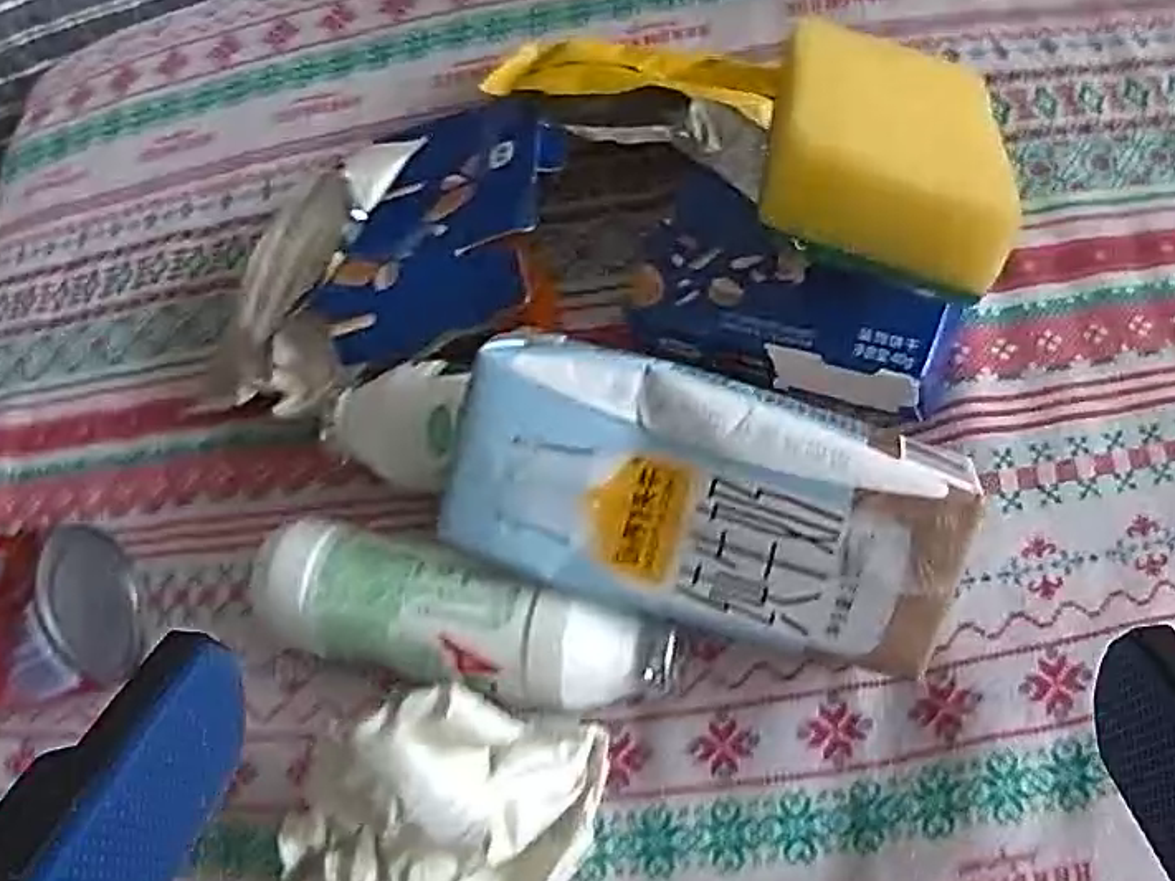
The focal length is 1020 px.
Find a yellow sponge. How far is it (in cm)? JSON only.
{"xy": [894, 174], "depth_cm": 22.8}
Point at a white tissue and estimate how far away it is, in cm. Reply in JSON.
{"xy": [435, 822], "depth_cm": 18.7}
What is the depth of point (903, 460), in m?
0.219
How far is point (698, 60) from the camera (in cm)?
34.8
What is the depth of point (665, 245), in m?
0.302
